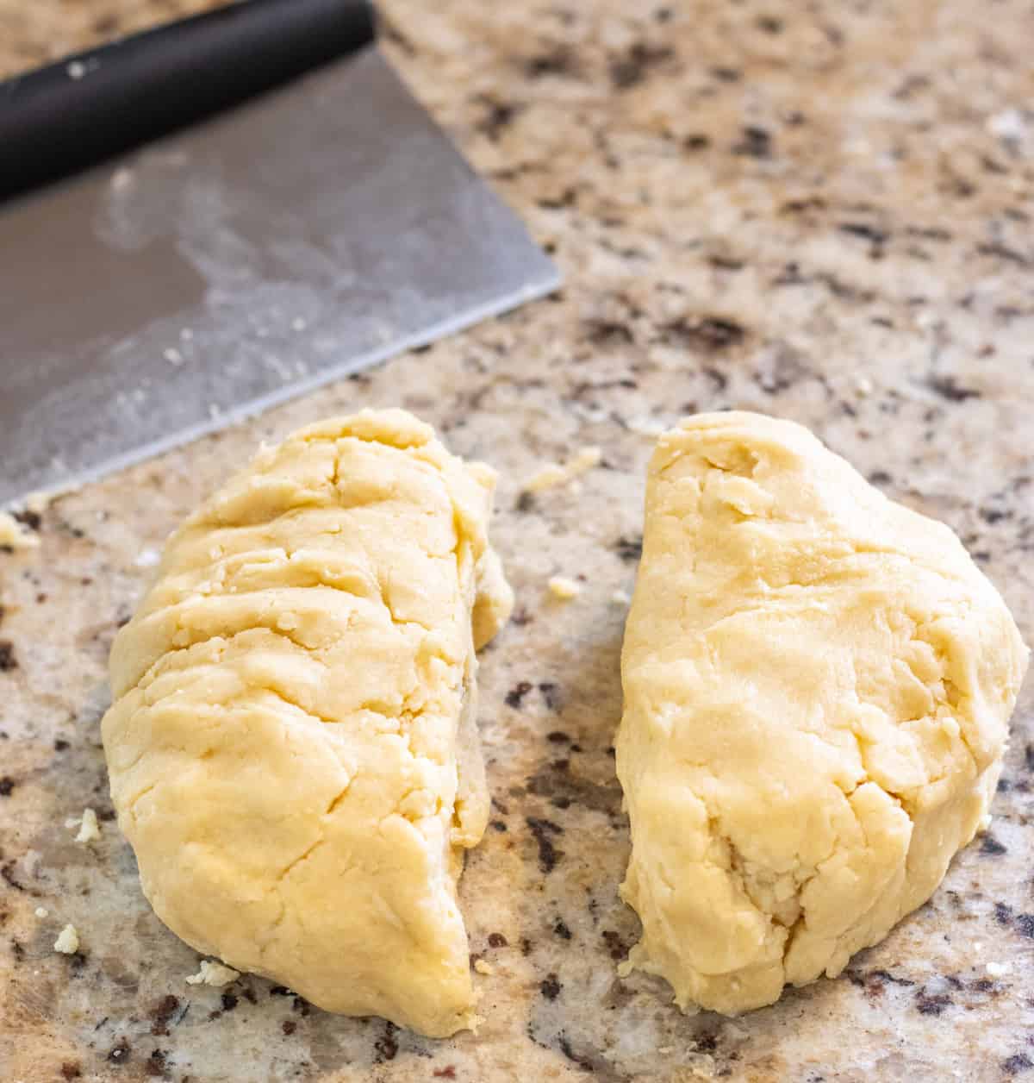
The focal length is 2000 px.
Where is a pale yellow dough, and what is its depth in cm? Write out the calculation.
Position in the image: (320, 718)
Endpoints: (307, 995), (337, 419)
Size in the image = √((337 - 307)² + (995 - 419)²) = 577 px
Physical size ≈ 9.4 cm
Distance = focal length × physical size / size in the image = 2000 × 9.4 / 577 = 32.6 cm
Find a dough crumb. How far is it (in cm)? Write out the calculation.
Position in the image: (564, 470)
Endpoints: (524, 490), (602, 453)
Size in the image = √((602 - 524)² + (490 - 453)²) = 86 px
Physical size ≈ 1.8 cm
Distance = focal length × physical size / size in the image = 2000 × 1.8 / 86 = 41.9 cm
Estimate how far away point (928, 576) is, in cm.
33.5
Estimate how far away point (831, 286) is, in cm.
44.9
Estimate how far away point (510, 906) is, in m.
0.347
